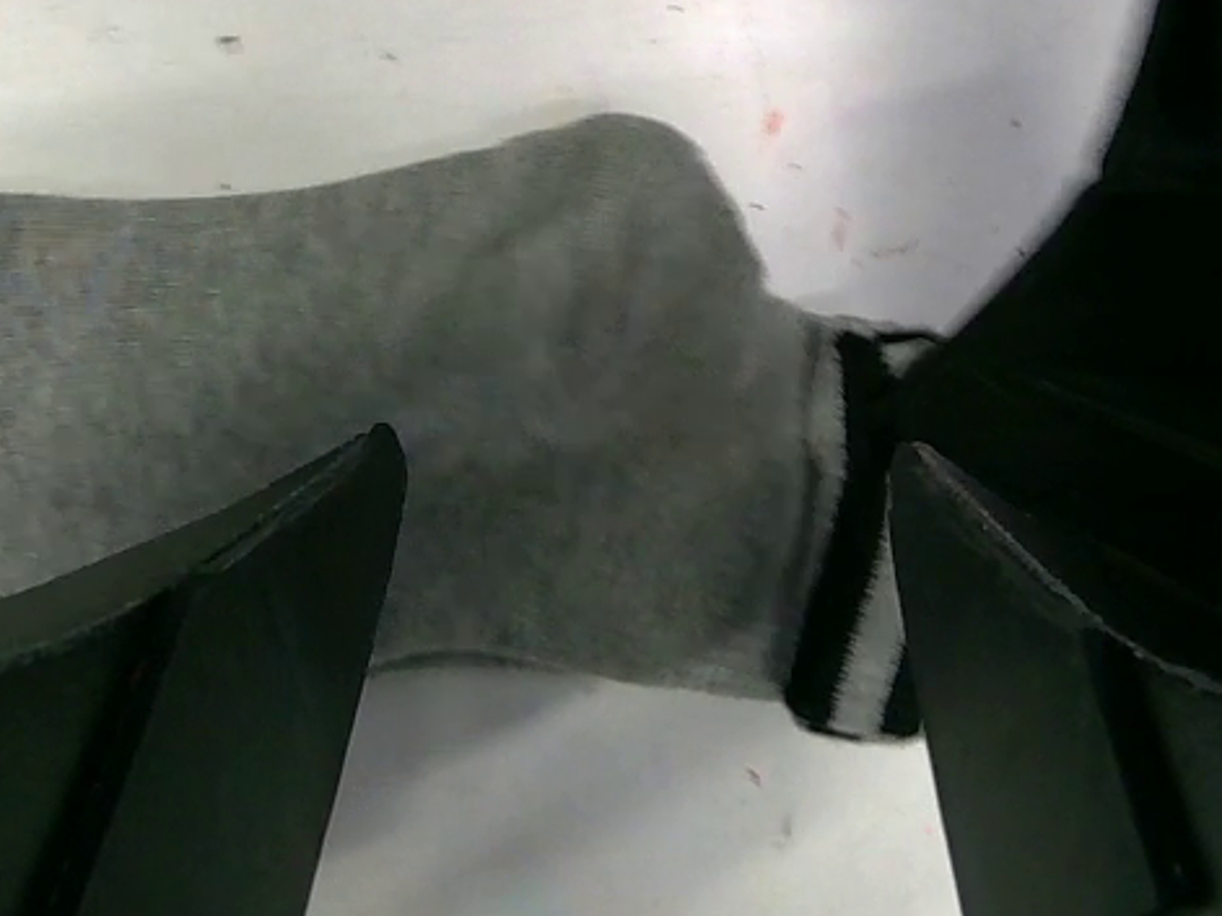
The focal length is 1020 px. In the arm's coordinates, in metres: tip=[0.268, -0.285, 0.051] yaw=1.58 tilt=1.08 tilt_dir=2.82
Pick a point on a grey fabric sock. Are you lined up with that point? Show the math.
Grey fabric sock: pixel (92, 372)
Spot straight below the gripper: (541, 459)
Gap right in the picture ≈ -0.071 m
Gap up in the picture ≈ 0.012 m
Picture right, in the arm's axes = (cos(yaw), sin(yaw)) = (cos(1.58), sin(1.58)) = (-0.009, 1.000)
Picture up, in the arm's axes = (-sin(yaw), cos(yaw)) = (-1.000, -0.009)
Move = gap right · picture right + gap up · picture up = -0.071 · (-0.009, 1.000) + 0.012 · (-1.000, -0.009) = (-0.011, -0.071) m
New position = tip + move = (0.268, -0.285) + (-0.011, -0.071) = (0.257, -0.356) m
Length of the move = √((-0.011)² + (-0.071)²) = 0.072 m
Lined up (within 0.02 m)? 0.072 ≥ 0.02, so no
